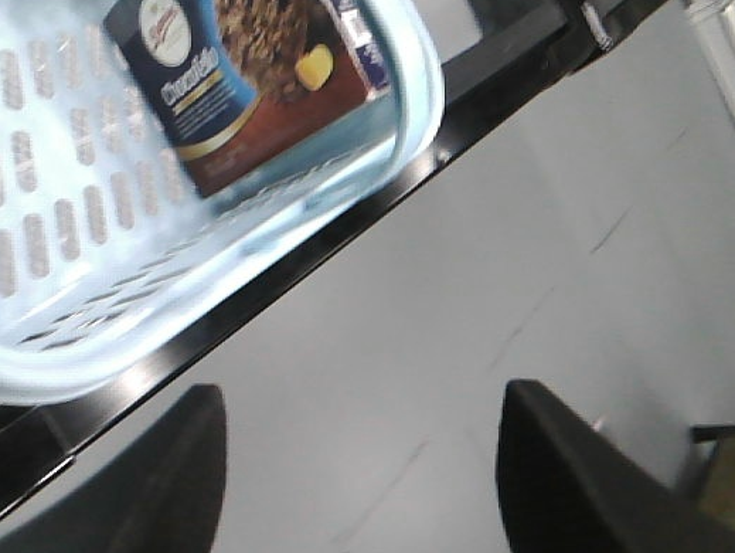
Of the surface at column 601, row 390 and the surface at column 656, row 294, the one farther from the camera is the surface at column 656, row 294.
The surface at column 531, row 301 is at a depth of 2068 millimeters.
In this image, the depth of the surface at column 6, row 328 is roughly 338 millimeters.
In this photo, of the surface at column 536, row 43 and the surface at column 611, row 12, the more distant one is the surface at column 611, row 12.
The distance of the surface at column 656, row 294 from the surface at column 6, row 328 is about 2579 millimeters.
